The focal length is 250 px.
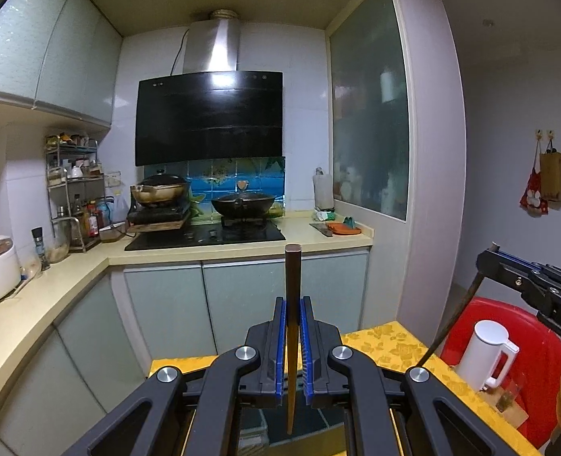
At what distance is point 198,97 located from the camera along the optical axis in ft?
3.887

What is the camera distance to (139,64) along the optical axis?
3.777 ft

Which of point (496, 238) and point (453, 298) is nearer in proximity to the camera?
point (496, 238)

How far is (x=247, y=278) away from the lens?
101.7 centimetres

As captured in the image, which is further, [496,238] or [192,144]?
[496,238]

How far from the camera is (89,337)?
2.077 feet

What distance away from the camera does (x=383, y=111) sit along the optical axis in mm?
918

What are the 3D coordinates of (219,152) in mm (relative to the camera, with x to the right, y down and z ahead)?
(-333, -416, 1289)

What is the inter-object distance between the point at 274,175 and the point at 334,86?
702 millimetres

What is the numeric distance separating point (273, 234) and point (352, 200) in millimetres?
477

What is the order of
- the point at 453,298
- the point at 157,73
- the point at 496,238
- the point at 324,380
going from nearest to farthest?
the point at 324,380
the point at 157,73
the point at 496,238
the point at 453,298

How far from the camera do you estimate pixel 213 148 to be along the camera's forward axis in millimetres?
1276

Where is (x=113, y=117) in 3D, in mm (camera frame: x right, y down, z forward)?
(-1053, -713, 1201)

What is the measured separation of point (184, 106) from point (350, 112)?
2.975 feet

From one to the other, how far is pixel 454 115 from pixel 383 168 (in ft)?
1.336

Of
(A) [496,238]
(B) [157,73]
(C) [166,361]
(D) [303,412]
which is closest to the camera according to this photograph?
(D) [303,412]

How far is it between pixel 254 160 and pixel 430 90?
1.042 meters

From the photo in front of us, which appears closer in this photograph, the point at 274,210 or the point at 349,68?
the point at 349,68

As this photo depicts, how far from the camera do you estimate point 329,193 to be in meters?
1.475

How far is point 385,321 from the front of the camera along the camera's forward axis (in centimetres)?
96.7

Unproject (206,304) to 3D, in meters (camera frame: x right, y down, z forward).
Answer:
(-0.323, 0.328, 1.011)

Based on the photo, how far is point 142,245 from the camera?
101.7cm

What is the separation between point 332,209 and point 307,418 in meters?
1.331
